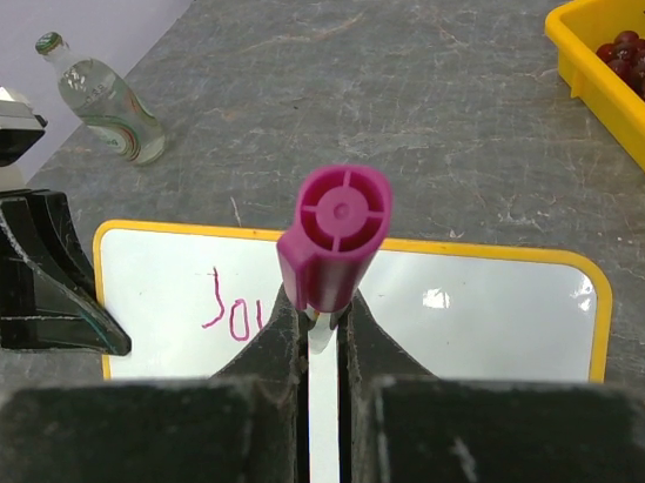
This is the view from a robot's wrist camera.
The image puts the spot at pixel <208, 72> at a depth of 647 mm.
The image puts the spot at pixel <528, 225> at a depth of 373 mm.
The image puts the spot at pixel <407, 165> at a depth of 446 mm.
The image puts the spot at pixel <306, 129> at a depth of 520 mm.
